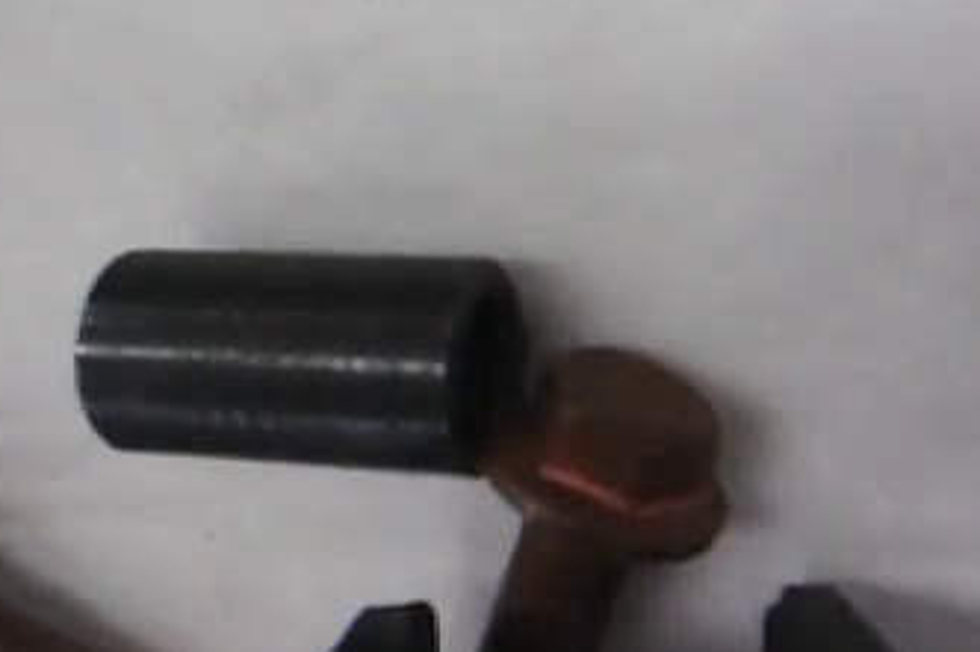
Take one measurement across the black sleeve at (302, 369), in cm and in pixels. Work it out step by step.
Real size ≈ 1.7 cm
Edge pixels: (298, 460), (309, 254)
Size in the image = √((309 - 298)² + (460 - 254)²) = 206 px
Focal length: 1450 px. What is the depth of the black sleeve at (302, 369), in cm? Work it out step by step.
Distance = focal length · real size / size in the image = 1450 · 1.7 / 206 = 12.0 cm
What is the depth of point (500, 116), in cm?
12.6
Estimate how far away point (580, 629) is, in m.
0.117
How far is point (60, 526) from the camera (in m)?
0.145
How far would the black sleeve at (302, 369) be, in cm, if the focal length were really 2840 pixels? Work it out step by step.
Distance = focal length · real size / size in the image = 2840 · 1.7 / 206 = 23.4 cm
